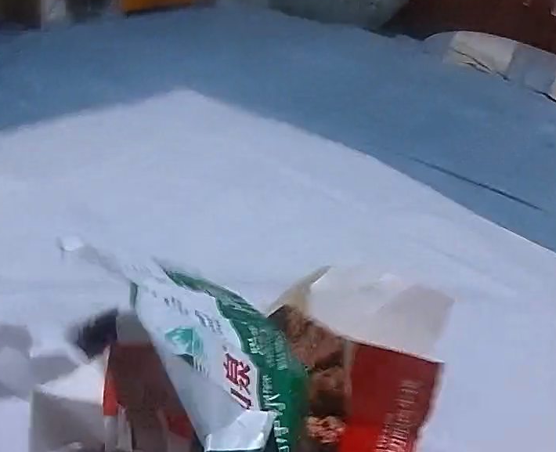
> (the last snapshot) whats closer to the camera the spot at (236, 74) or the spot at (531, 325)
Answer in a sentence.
For the spot at (236, 74) versus the spot at (531, 325), closer to the camera is the spot at (531, 325).
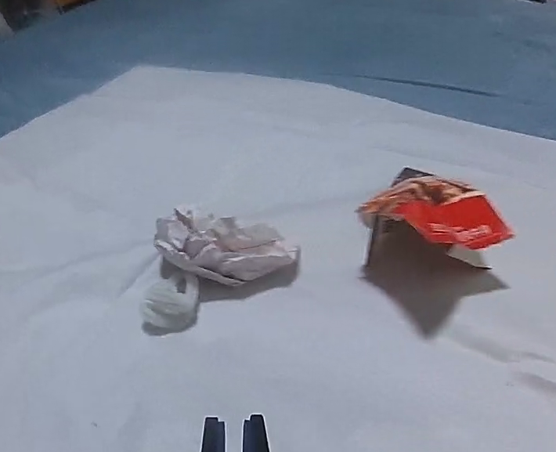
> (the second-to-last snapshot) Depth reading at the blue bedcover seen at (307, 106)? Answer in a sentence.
The depth of the blue bedcover seen at (307, 106) is 79 cm.
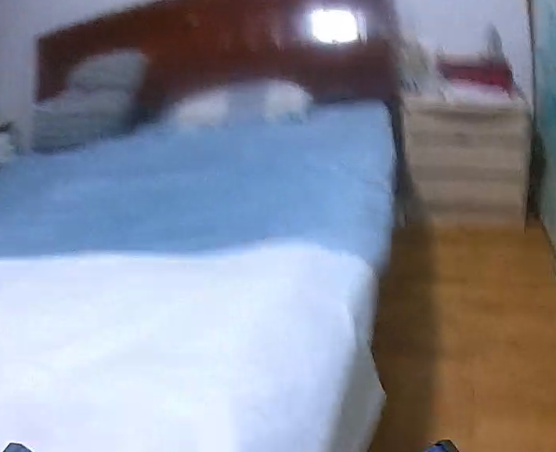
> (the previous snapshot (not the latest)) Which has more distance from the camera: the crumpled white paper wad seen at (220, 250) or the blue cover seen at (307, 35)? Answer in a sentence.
Of the blue cover seen at (307, 35) and the crumpled white paper wad seen at (220, 250), the one with the larger depth is the blue cover.
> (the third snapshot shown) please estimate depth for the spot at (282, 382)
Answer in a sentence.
Looking through the camera, the spot at (282, 382) is about 49 cm away.
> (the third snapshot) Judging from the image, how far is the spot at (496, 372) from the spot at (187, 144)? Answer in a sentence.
The distance from the spot at (496, 372) to the spot at (187, 144) is 124 cm.
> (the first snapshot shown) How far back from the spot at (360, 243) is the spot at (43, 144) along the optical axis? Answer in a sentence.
Seen from the camera, the spot at (43, 144) lies further off than the spot at (360, 243) by about 13 cm.
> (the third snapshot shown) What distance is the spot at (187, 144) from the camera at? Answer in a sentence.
Along the camera's viewing axis, the spot at (187, 144) is 167 cm out.
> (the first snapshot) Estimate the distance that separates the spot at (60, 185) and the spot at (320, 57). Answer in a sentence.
Measured in 3D, the distance from the spot at (60, 185) to the spot at (320, 57) is 87 cm.
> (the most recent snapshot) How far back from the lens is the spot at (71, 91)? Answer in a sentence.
The range from the camera to the spot at (71, 91) is 211 cm.
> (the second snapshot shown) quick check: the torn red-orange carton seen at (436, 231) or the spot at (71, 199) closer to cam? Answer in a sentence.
Of the two, the torn red-orange carton seen at (436, 231) and the spot at (71, 199), the one nearest the camera is the torn red-orange carton seen at (436, 231).
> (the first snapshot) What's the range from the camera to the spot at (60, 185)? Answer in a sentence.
Along the camera's viewing axis, the spot at (60, 185) is 45 cm out.
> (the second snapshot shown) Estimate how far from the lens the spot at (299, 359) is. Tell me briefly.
The spot at (299, 359) sits 24 cm from the camera.
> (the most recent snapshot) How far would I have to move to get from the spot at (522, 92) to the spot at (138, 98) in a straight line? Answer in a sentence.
The vector from the spot at (522, 92) to the spot at (138, 98) has a length of 179 cm.
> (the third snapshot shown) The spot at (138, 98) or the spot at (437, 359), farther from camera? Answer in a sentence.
Comparing the spot at (138, 98) with the spot at (437, 359), the object at greater depth is the spot at (138, 98).
